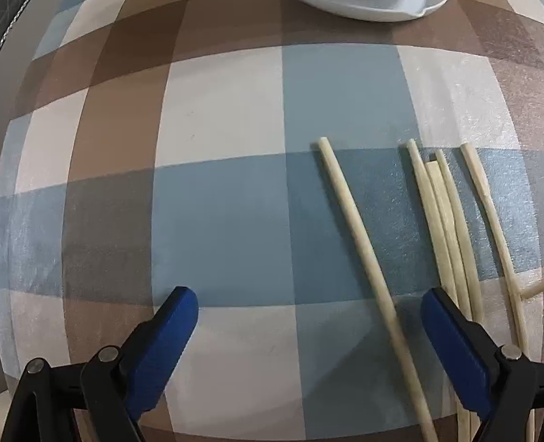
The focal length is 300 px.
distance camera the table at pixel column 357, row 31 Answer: 13.4 centimetres
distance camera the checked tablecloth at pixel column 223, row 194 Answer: 12.6 centimetres
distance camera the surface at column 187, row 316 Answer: 10.7 centimetres
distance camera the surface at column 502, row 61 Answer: 12.1 centimetres
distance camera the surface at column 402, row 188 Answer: 11.7 centimetres
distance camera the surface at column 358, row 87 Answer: 12.7 centimetres
